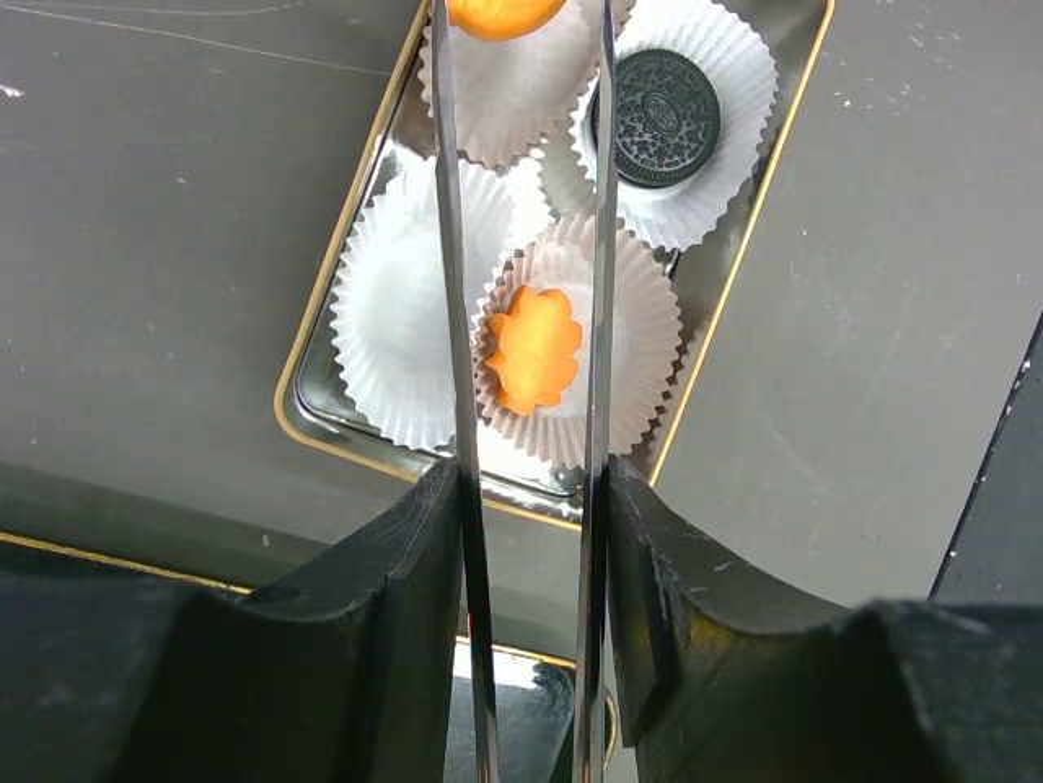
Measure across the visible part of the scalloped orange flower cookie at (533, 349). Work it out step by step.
True size ≈ 4.1 cm
Edges: (531, 413), (535, 293)
Size in the image = √((535 − 531)² + (413 − 293)²) = 120 px
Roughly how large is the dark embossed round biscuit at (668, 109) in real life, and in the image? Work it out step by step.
True size ≈ 4.5 cm
Edges: (668, 51), (668, 185)
Size in the image = 185 − 51 = 134 px
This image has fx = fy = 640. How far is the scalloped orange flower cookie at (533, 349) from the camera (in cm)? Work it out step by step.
Distance from the camera = focal length × true size ÷ size in the image = 640 × 4.1 ÷ 120 = 21.9 cm
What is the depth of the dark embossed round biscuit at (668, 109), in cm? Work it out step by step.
Distance from the camera = focal length × true size ÷ size in the image = 640 × 4.5 ÷ 134 = 21.5 cm
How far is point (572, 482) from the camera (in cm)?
23.9
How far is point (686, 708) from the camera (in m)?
0.07
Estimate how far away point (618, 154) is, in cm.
21.8
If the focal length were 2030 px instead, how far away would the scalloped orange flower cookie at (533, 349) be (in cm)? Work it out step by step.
Distance from the camera = focal length × true size ÷ size in the image = 2030 × 4.1 ÷ 120 = 69.4 cm
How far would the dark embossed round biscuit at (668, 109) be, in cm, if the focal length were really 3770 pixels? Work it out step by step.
Distance from the camera = focal length × true size ÷ size in the image = 3770 × 4.5 ÷ 134 = 126.6 cm
